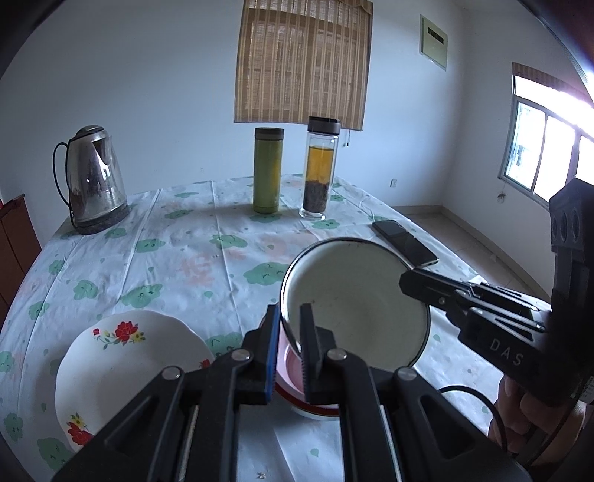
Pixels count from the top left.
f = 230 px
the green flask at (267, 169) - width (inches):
2.3
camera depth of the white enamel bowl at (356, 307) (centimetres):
17.1
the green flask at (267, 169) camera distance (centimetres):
44.0
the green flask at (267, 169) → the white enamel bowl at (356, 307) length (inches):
14.1
